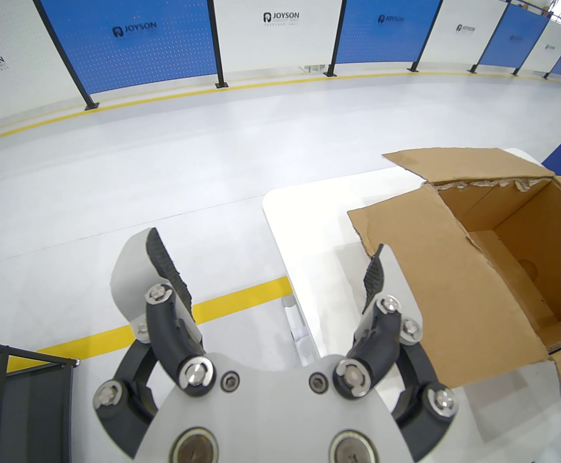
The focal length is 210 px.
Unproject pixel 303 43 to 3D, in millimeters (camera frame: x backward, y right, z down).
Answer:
(-2305, 355, -2216)

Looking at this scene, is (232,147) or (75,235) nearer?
(75,235)

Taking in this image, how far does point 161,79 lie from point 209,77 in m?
0.512

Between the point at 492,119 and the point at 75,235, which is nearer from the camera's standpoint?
the point at 75,235

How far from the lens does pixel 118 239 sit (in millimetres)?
1180

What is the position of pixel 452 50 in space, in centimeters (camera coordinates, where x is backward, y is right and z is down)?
(-293.3, 283.6, -291.4)

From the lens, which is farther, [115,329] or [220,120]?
[220,120]

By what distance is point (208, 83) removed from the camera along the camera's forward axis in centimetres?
233.3

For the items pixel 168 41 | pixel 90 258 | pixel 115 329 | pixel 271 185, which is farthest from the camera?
pixel 168 41

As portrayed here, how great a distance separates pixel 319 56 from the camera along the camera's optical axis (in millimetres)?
2460

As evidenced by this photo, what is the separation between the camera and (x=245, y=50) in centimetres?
219.9

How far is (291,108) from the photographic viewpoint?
210.7cm

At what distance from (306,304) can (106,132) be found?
2363 millimetres

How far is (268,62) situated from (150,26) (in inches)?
48.23

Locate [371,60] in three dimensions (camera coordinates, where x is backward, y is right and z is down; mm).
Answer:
(-2682, 1334, -2355)

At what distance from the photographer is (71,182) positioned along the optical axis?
4.690ft

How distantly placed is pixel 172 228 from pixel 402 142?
2.030 metres

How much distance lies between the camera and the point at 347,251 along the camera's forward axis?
1.331ft

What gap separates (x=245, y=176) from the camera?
4.956 ft

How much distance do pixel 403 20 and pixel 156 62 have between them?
9.917 ft

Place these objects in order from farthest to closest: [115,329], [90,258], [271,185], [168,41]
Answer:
[168,41] → [271,185] → [90,258] → [115,329]

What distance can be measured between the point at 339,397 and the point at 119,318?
3.879 feet

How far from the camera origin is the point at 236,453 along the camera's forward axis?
6.4 centimetres
